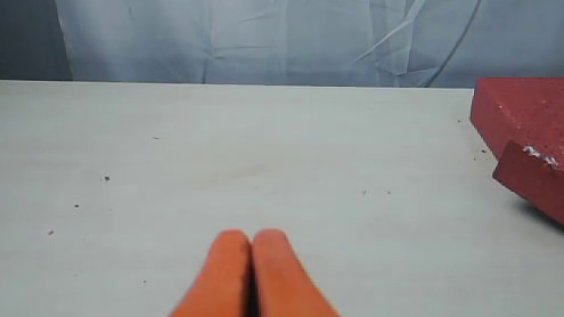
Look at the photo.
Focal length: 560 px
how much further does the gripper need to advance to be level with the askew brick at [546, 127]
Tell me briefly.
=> Roughly 35.2 cm.
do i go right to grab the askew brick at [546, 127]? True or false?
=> true
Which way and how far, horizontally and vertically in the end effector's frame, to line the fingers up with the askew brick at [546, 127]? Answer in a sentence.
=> The gripper should go 25.6 cm right and 10.0 cm down.
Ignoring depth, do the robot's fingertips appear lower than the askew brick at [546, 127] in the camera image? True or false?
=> True.
